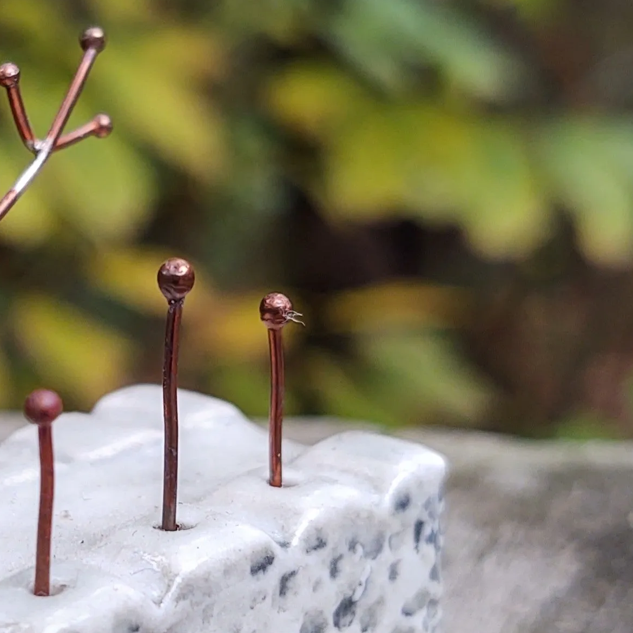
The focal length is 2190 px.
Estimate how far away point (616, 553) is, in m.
0.231
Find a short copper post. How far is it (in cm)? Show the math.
Position in the image: (177, 301)
Edges: (167, 528), (173, 259)
Apparent size = sqrt((173 - 167)^2 + (528 - 259)^2) = 269 px
Actual size ≈ 2.1 cm
Distance = focal length * actual size / apparent size = 2190 * 2.1 / 269 = 17.1 cm
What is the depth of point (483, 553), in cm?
23.1
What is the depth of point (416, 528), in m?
0.188
